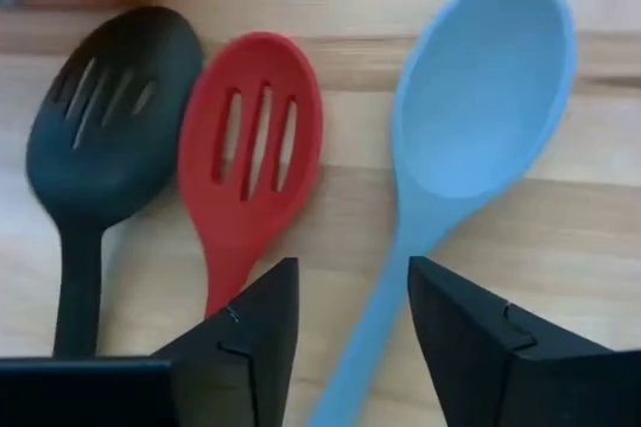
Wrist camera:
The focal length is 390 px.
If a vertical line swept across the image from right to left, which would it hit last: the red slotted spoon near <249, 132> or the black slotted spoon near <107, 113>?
the black slotted spoon
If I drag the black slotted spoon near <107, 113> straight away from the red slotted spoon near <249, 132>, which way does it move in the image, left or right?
left
